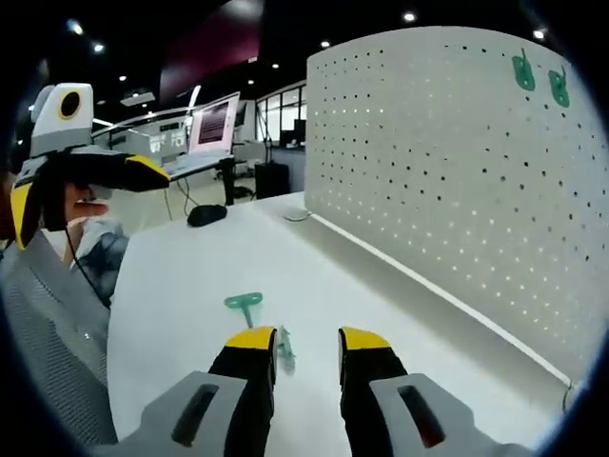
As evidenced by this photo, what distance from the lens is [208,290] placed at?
0.777 ft

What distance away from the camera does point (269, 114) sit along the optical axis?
17.611 feet

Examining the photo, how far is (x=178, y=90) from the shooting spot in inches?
20.11

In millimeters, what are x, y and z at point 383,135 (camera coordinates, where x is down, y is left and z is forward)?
(-145, -108, 250)

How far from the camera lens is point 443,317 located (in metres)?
0.20

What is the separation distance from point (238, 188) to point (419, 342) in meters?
3.34

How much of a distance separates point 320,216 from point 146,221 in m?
3.05

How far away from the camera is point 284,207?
20.12 inches

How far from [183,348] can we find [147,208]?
3670mm

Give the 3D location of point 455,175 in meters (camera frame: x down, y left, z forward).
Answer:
(-0.071, -0.173, 0.182)

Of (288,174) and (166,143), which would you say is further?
(166,143)

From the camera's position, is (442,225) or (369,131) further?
(369,131)

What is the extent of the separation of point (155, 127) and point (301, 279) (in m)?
6.34

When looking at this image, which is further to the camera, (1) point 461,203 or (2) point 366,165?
(2) point 366,165

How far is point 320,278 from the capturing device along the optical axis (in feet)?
0.89

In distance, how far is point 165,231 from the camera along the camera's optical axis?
0.38 m

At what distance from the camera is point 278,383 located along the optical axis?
0.459 ft
